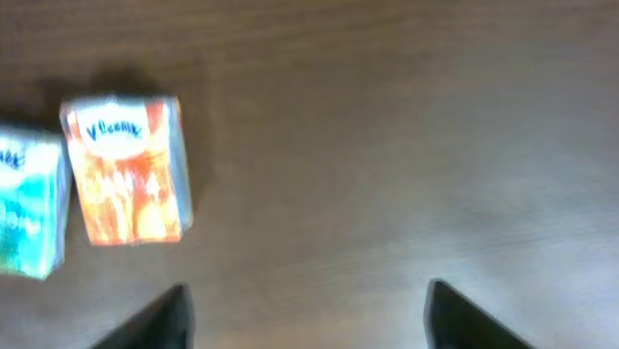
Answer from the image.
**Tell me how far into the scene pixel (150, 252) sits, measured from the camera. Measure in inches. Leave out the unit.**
9.2

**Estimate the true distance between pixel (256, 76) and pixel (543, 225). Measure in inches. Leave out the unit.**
8.8

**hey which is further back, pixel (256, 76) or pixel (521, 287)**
pixel (521, 287)

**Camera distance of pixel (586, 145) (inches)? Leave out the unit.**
9.7

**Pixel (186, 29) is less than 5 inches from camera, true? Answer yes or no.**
No.

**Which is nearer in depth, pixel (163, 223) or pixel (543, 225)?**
pixel (163, 223)

